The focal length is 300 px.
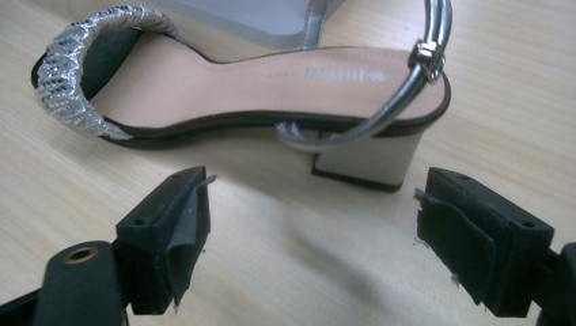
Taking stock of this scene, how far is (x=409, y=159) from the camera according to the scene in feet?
0.476

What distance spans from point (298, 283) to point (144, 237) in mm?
89

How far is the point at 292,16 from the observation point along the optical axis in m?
0.239

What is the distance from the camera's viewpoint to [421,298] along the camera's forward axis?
0.428 ft

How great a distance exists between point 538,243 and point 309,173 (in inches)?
4.39

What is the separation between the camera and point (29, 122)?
18.8cm

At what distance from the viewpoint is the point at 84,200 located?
0.516ft

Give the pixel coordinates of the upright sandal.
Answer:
(258, 87)

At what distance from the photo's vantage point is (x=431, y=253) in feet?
0.462

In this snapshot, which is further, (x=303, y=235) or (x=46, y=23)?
(x=46, y=23)

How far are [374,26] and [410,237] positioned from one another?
175 mm

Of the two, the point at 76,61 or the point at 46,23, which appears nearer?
the point at 76,61

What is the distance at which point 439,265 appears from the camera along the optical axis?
13.8 centimetres

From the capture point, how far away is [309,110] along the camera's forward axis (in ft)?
0.435

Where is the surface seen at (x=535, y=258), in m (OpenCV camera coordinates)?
(0.054, 0.021, 0.064)

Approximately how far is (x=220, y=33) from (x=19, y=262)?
19.5 cm

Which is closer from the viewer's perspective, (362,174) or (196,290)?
(196,290)

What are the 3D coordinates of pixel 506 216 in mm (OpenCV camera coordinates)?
(50, 12, 66)
